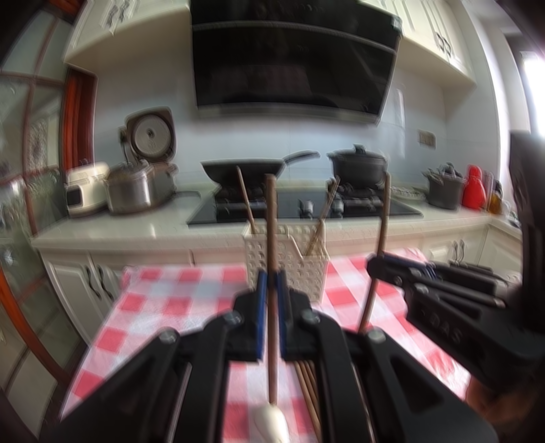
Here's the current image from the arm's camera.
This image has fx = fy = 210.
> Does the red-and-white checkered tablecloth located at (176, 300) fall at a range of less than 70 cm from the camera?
Yes
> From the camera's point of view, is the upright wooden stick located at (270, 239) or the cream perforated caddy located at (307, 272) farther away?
The cream perforated caddy
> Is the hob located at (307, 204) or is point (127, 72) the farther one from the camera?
Point (127, 72)
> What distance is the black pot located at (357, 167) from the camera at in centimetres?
About 70.7 cm
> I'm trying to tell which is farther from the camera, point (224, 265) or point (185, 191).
Point (185, 191)
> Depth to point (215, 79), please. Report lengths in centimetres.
About 71.4 cm
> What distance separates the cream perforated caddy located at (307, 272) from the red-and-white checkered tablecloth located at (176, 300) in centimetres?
About 27.7 cm
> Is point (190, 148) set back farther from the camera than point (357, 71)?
Yes
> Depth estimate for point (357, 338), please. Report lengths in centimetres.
About 6.9 cm
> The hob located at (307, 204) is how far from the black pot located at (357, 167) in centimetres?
About 27.5 cm
